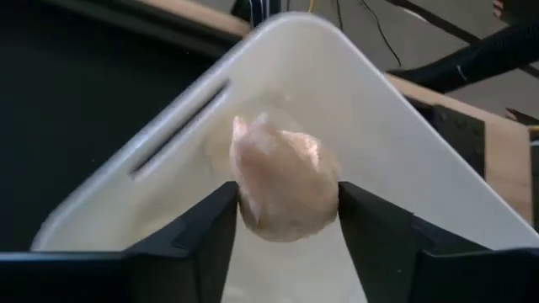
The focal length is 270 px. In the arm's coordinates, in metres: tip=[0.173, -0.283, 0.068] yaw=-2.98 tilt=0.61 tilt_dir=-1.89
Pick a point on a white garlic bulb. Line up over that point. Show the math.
White garlic bulb: pixel (282, 180)
Going straight down, the gripper lands at: (294, 198)
Error right in the image ~ -0.007 m
Error up in the image ~ 0.006 m
Image right, in the arm's axes = (cos(yaw), sin(yaw)) = (cos(-2.98), sin(-2.98)) = (-0.987, -0.161)
Image up, in the arm's axes = (-sin(yaw), cos(yaw)) = (0.161, -0.987)
Move = error right * image right + error up * image up = -0.007 * (-0.987, -0.161) + 0.006 * (0.161, -0.987) = (0.008, -0.005) m
Target = tip + move = (0.173, -0.283) + (0.008, -0.005) = (0.181, -0.288) m
Length of the move = sqrt(0.008**2 + (-0.005)**2) = 0.009 m
Lined up already (within 0.02 m)? 0.009 < 0.02, so yes
